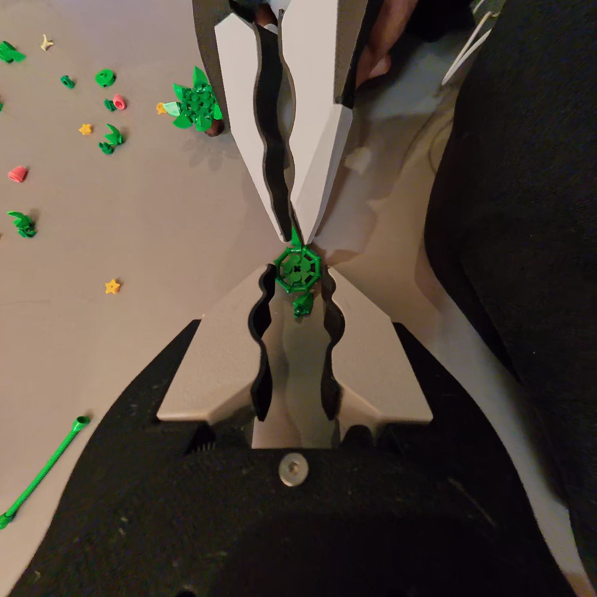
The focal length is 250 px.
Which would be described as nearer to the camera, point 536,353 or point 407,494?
point 407,494

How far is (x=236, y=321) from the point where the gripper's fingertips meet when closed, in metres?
0.07

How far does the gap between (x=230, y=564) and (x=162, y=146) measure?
23.9cm

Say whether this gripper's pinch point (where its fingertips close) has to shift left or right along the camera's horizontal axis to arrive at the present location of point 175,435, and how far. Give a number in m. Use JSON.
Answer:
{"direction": "left", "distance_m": 0.029}

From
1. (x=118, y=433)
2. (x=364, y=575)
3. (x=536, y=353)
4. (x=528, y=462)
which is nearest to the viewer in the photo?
(x=364, y=575)

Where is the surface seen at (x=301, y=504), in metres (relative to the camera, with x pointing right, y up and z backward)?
(0.001, -0.037, -0.045)

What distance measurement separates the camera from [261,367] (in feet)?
0.25

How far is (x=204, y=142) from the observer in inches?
7.40

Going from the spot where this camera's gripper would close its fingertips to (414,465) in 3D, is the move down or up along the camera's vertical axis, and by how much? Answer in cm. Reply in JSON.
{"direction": "down", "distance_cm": 4.8}

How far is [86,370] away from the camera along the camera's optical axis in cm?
15.9

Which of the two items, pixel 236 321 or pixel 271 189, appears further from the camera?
pixel 271 189

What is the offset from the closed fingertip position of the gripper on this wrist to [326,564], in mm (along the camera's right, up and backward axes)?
(4, -56, 114)

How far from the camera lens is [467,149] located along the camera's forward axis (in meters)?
0.11

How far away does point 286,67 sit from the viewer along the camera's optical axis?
0.344 feet

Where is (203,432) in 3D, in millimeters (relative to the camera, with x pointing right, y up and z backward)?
(-23, -33, -62)

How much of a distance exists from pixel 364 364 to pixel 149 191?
0.640 feet

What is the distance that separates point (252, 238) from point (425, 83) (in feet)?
0.54

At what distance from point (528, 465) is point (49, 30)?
0.50 meters

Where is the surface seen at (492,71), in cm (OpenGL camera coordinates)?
(7.0, 8.2, -9.1)

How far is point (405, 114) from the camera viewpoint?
17.2 centimetres

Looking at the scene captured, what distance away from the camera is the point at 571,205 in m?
0.07

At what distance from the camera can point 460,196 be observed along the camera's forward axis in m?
0.11

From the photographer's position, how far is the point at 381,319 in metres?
0.10

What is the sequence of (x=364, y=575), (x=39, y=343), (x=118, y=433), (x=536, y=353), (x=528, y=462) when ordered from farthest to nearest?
(x=39, y=343)
(x=528, y=462)
(x=536, y=353)
(x=118, y=433)
(x=364, y=575)

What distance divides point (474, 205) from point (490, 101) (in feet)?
0.12

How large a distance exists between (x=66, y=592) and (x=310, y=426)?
0.363 ft
